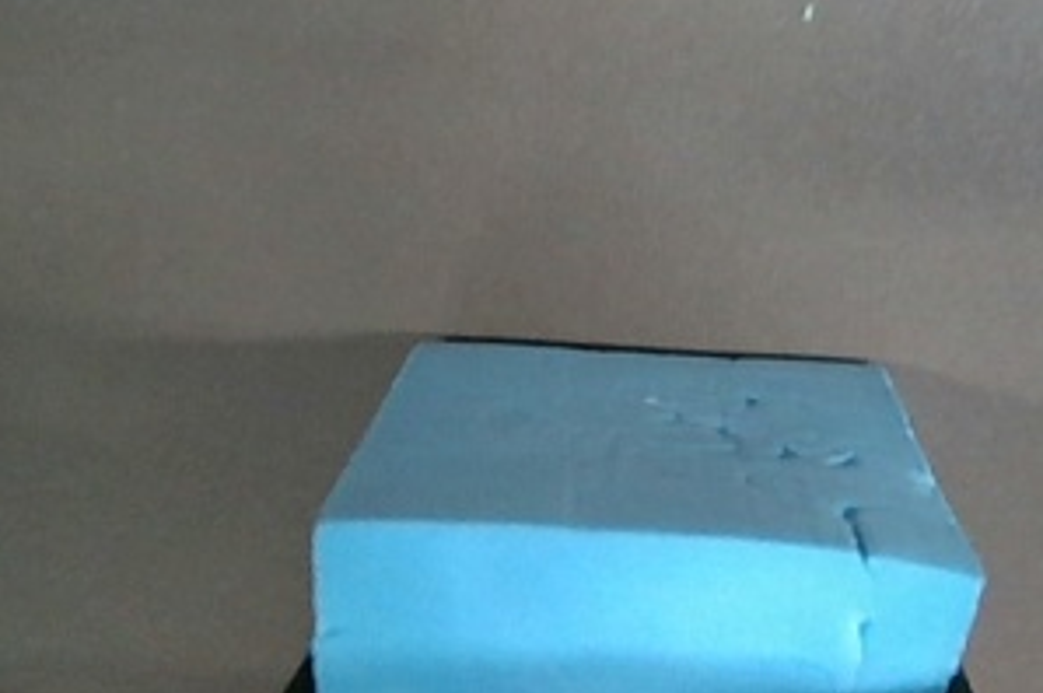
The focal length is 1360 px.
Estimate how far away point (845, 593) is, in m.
0.121
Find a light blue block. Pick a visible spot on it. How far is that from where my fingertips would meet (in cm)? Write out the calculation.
Where the fingertips would meet: at (636, 659), depth: about 16.4 cm
Light blue block: at (642, 600), depth: about 12.0 cm
Ahead = object depth - fingertip depth = 12.0 - 16.4 = -4.4 cm
Right of the fingertips: about 0.3 cm
Down from the fingertips: about -2.1 cm
Distance = sqrt(ahead^2 + right^2 + down^2) = sqrt((-4.4)^2 + 0.3^2 + (-2.1)^2) = 4.9 cm
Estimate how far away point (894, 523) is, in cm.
13.0
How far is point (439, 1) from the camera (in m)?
0.174
